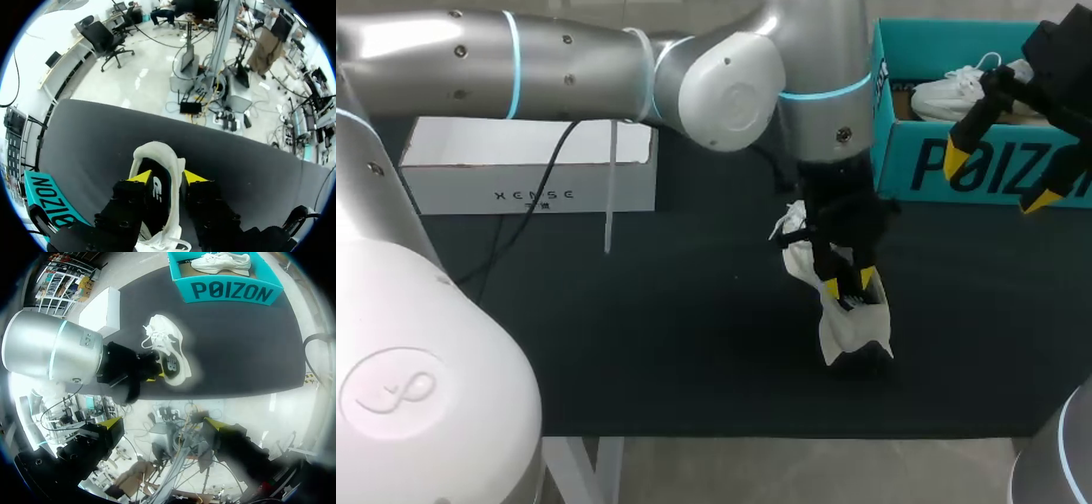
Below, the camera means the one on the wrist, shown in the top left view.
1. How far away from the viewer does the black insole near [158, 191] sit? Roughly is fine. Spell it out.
six inches
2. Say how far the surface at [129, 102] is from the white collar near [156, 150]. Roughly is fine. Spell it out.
forty-eight inches
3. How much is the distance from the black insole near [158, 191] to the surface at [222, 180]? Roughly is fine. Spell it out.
six inches
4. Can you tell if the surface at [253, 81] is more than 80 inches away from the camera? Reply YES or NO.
NO
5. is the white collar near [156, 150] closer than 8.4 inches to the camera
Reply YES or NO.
YES
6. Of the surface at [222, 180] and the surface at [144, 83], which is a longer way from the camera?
the surface at [144, 83]
